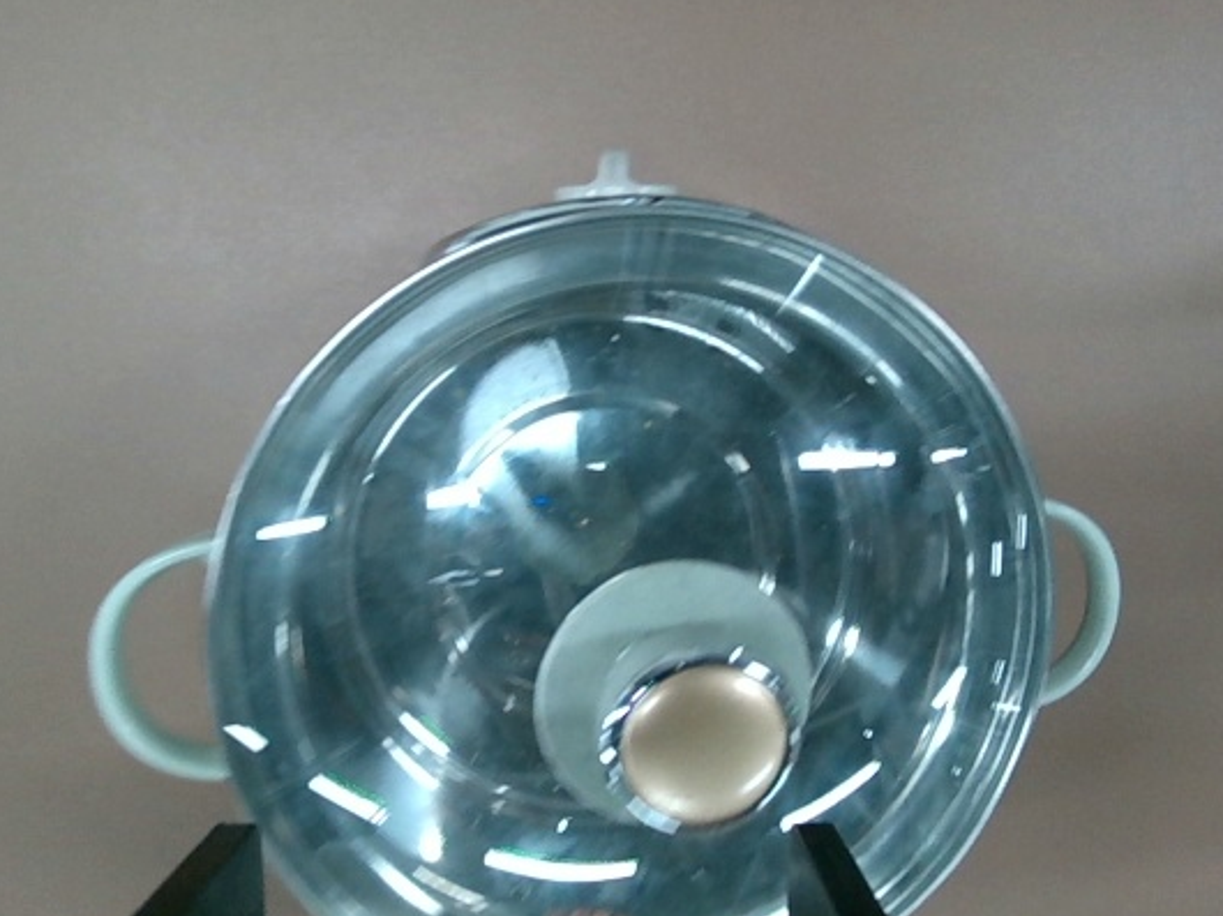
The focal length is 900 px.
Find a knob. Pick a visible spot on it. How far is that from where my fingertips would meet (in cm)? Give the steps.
Where the fingertips would meet: at (527, 841), depth ≈ 16.4 cm
Knob: at (702, 744), depth ≈ 18.6 cm
Forward = object depth - fingertip depth = 18.6 - 16.4 = 2.2 cm
Right of the fingertips ≈ 3.5 cm
Down from the fingertips ≈ -1.2 cm
Straight-line distance = sqrt(forward^2 + right^2 + down^2) = sqrt(2.2^2 + 3.5^2 + (-1.2)^2) = 4.3 cm
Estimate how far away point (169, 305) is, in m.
0.344
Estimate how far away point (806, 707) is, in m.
0.208
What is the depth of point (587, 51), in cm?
34.8
